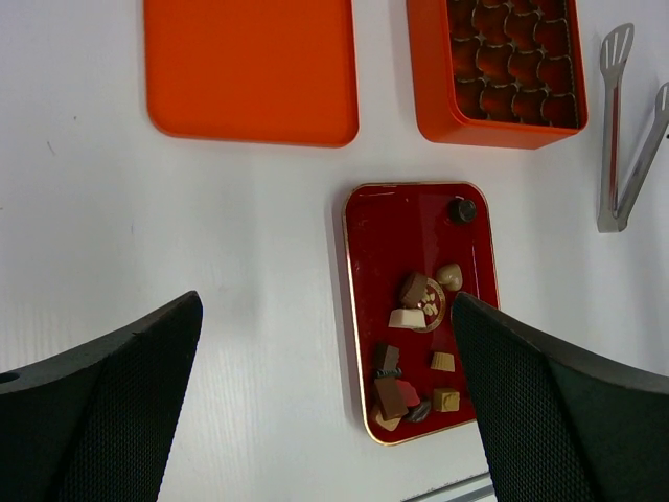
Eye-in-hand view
> Along the gripper's pointing direction, would the dark red tray at <400, 232> lie beyond a 10 cm advance?
Yes
> How far must I push the gripper forward so the fingertips line up with the brown block at <387, 391>?
Roughly 6 cm
> how far left or right do the fingers have to go to be in line with the dark red tray at <400, 232>
Right 7 cm
> gripper to the brown block at <387, 391>: go left or go right?
Right
